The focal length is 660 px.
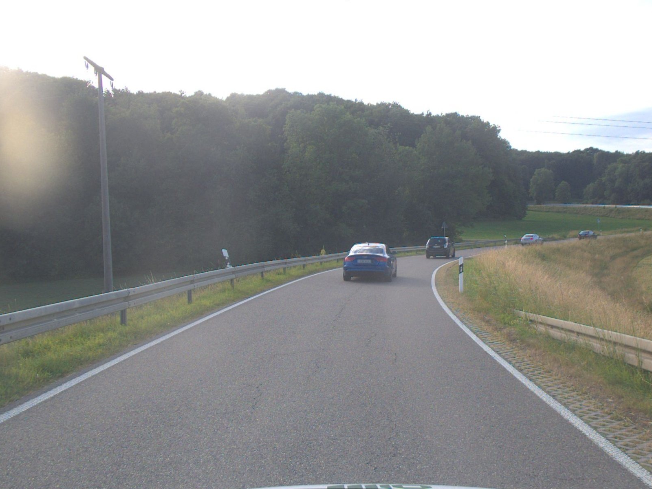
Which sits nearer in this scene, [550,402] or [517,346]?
[550,402]

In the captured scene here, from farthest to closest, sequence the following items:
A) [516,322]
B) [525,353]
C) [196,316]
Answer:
1. [196,316]
2. [516,322]
3. [525,353]

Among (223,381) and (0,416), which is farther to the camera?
(223,381)

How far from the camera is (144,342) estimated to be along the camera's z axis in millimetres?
10032

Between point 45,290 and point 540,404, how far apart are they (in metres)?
82.5

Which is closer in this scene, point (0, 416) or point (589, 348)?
point (0, 416)

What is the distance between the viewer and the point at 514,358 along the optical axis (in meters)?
8.84

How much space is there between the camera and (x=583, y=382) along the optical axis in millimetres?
7444

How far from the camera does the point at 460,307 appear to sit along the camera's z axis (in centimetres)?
1548

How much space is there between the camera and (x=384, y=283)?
903 inches

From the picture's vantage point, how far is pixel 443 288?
20.9 m

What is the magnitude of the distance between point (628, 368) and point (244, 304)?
9.80 metres

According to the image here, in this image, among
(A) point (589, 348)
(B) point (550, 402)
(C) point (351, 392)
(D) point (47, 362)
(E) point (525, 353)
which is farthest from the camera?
(E) point (525, 353)

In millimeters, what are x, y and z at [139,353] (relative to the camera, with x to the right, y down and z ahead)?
(-2498, 1393, 8902)

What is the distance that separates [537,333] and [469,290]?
8119 millimetres

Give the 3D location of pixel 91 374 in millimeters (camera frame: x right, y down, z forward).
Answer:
(-2651, 1401, 7542)

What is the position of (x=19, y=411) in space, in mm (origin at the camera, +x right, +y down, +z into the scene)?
(-2690, 1400, 5865)

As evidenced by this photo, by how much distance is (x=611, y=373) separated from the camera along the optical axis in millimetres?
7287

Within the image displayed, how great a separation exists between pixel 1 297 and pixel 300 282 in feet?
208

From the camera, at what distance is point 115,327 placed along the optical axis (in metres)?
10.8

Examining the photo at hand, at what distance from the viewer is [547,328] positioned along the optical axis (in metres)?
10.4

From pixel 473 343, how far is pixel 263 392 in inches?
177

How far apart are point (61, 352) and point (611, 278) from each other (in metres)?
60.5
